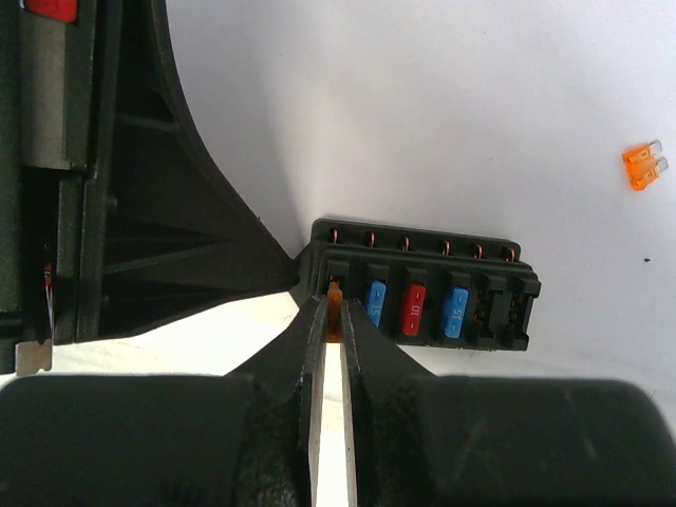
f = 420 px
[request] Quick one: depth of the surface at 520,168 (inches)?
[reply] 7 inches.
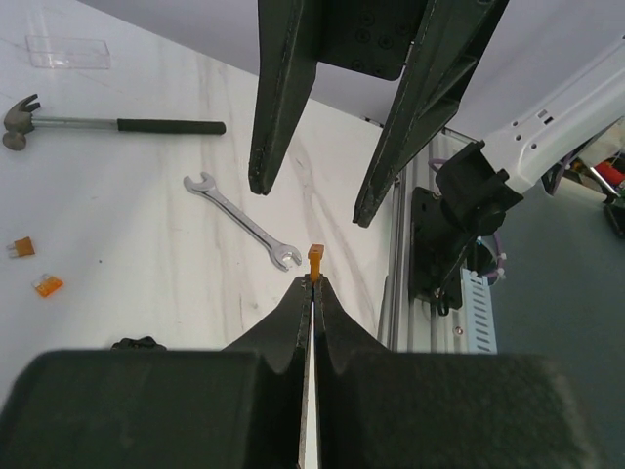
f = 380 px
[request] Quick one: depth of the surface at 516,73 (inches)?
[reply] 26 inches.
